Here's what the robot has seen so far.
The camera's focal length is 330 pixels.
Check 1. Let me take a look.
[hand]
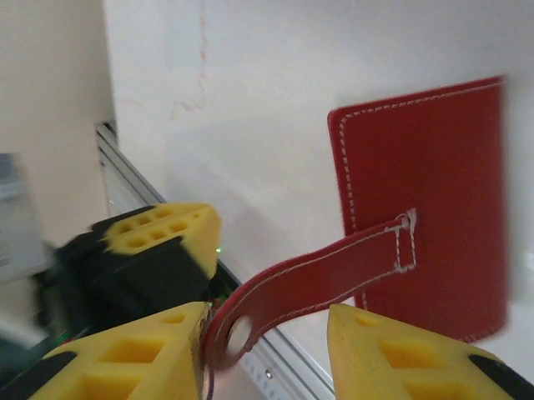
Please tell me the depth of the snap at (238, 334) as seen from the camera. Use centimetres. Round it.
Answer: 10
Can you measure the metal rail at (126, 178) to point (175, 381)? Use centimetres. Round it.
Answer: 48
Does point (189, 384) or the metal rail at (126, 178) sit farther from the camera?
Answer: metal rail at (126, 178)
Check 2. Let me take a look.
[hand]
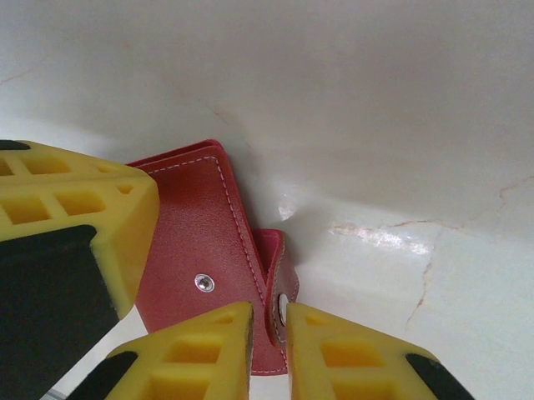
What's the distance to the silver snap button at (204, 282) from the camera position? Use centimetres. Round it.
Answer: 14
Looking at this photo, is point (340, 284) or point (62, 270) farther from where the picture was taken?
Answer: point (340, 284)
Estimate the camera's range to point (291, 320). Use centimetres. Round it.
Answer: 8
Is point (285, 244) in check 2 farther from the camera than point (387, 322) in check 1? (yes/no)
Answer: Yes
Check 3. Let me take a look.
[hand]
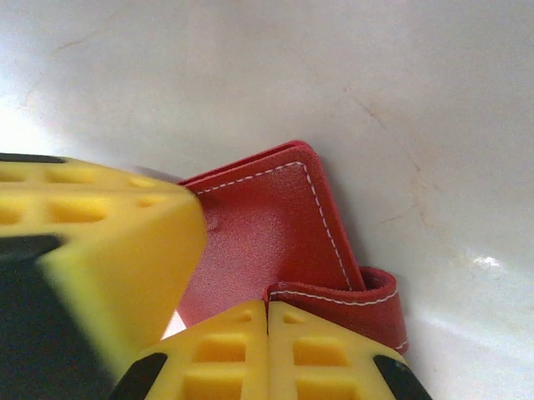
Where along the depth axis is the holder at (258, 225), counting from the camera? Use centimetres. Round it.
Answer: 9
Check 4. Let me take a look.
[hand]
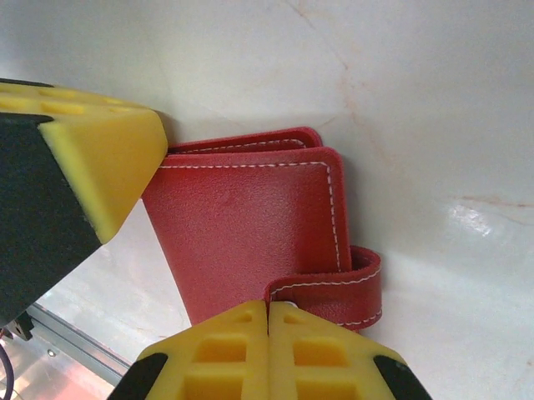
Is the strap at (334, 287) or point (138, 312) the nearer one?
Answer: strap at (334, 287)
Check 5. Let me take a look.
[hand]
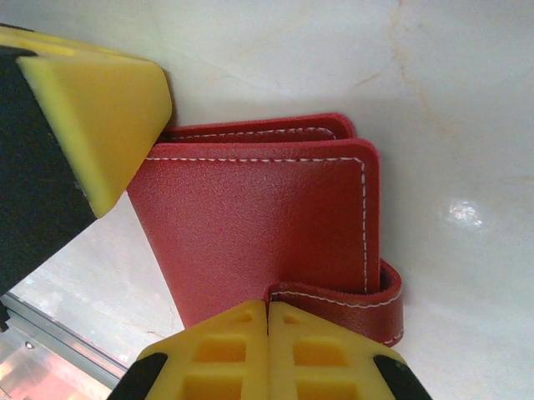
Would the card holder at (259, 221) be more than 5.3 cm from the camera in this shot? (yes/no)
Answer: Yes
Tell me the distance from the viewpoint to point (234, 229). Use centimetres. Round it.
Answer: 9
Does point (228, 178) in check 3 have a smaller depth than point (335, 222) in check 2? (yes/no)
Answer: Yes
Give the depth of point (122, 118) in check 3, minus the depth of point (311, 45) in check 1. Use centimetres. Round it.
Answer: -7
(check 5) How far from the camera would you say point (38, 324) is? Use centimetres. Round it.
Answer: 28
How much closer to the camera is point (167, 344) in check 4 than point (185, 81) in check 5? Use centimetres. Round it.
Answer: 2
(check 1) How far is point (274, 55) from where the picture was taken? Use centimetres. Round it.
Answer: 21
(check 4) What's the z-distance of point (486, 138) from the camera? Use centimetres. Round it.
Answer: 8
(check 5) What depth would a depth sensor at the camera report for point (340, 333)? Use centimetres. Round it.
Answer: 7
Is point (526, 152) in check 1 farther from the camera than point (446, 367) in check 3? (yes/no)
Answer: Yes
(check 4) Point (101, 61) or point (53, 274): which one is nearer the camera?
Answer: point (53, 274)
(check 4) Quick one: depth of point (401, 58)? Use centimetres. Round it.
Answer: 8
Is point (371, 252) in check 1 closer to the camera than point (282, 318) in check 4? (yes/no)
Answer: No
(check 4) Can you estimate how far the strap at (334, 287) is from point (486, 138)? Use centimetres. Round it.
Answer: 5
